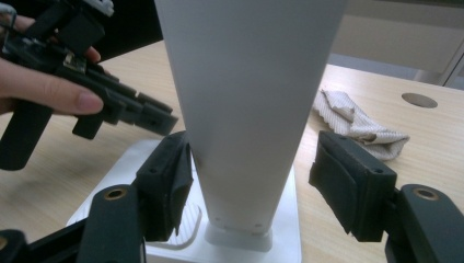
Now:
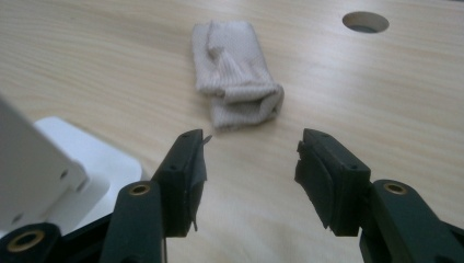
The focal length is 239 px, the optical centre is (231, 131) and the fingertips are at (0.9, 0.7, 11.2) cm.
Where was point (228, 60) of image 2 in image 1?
[360, 115]
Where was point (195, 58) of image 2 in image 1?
[323, 113]
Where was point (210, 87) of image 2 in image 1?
[358, 131]
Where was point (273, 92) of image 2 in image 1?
[405, 138]
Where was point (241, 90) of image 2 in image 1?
[386, 134]
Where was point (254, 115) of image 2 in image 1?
[387, 154]
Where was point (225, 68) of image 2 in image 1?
[361, 120]
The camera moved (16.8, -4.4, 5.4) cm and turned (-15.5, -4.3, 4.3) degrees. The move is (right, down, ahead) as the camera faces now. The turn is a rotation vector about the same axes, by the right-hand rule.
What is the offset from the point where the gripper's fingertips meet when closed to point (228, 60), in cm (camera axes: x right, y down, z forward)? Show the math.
In image 1: (360, 115)
Lens distortion: small
With the camera's turn undone = (360, 115) rotated by (15.5, 4.3, -4.3) degrees = (389, 33)
Parallax in x = 389 - 228 = 161 px
Pixels from centre = 389 - 231 = 158 px
Depth = (focal length × move right - pixels from centre × move ahead) / parallax = (239 × 16.8 - 158 × 5.4) / 161 = (4015.2 - 853.2) / 161 = 3162 / 161 = 19.6 cm
Right of the camera = (x - centre x) × depth / focal length = (228 - 231) × 19.6 / 239 = -0.2 cm
Down from the camera = (y - centre y) × depth / focal length = (60 - 131) × 19.6 / 239 = -5.8 cm
From the fingertips = (right, down, depth) - fingertips = (-0.2, -5.8, 19.6) - (0.9, 0.7, 11.2) = (-1.1, -6.5, 8.4) cm
Is that point where the fingertips would close? no
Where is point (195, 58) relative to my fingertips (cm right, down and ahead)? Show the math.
In image 1: (323, 113)
Lens distortion: small
With the camera's turn undone = (323, 113) rotated by (15.5, 4.3, -4.3) degrees = (347, 35)
Parallax in x = 347 - 195 = 152 px
Pixels from centre = 347 - 231 = 116 px
Depth = (focal length × move right - pixels from centre × move ahead) / parallax = (239 × 16.8 - 116 × 5.4) / 152 = (4015.2 - 626.4) / 152 = 3388.8 / 152 = 22.3 cm
Right of the camera = (x - centre x) × depth / focal length = (195 - 231) × 22.3 / 239 = -3.4 cm
Down from the camera = (y - centre y) × depth / focal length = (58 - 131) × 22.3 / 239 = -6.8 cm
From the fingertips = (right, down, depth) - fingertips = (-3.4, -6.8, 22.3) - (0.9, 0.7, 11.2) = (-4.3, -7.5, 11.1) cm
Is that point where the fingertips would close? no
